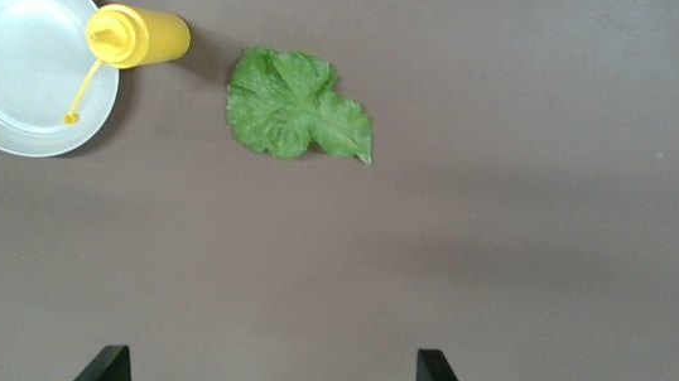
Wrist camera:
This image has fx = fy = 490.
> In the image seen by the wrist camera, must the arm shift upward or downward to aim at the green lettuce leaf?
up
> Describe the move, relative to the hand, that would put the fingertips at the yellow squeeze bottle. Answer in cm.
11.4 cm to the left / 14.8 cm up / 23.1 cm forward
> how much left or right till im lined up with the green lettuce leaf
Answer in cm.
0.1 cm to the right
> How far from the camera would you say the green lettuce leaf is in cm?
51.0 cm
